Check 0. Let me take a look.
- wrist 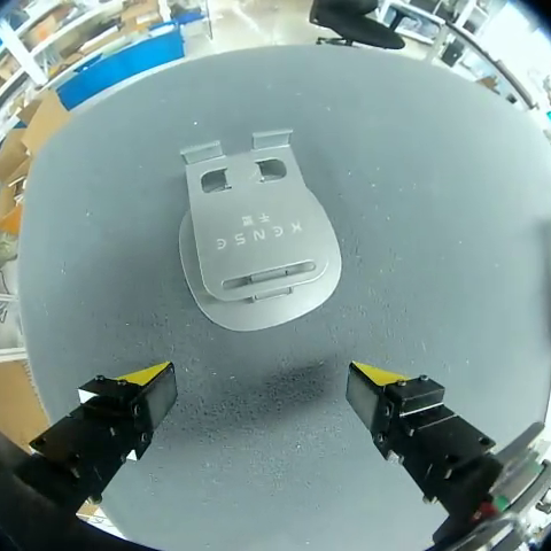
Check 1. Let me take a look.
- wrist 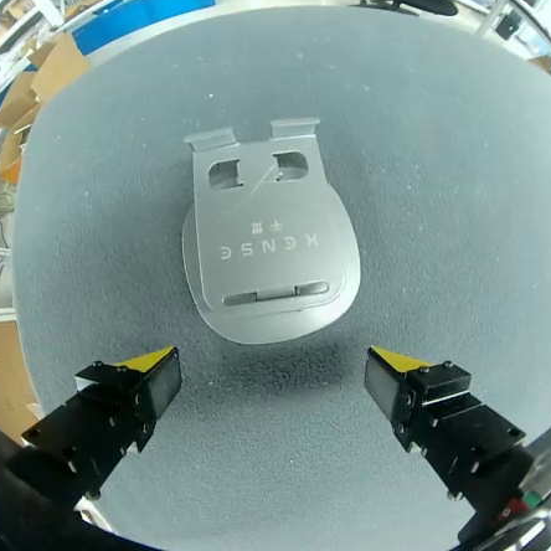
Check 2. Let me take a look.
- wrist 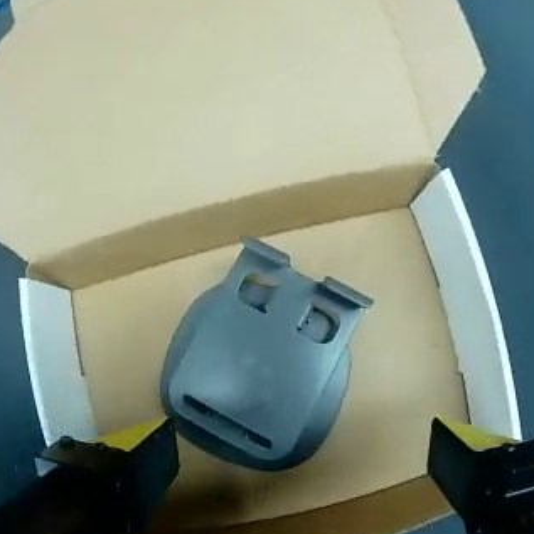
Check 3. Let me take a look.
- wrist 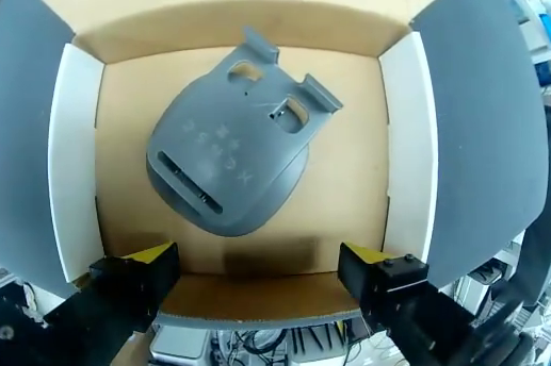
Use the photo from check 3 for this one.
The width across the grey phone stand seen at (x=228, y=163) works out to 7.6 cm.
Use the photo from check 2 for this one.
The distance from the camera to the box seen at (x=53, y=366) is 13.3 cm.
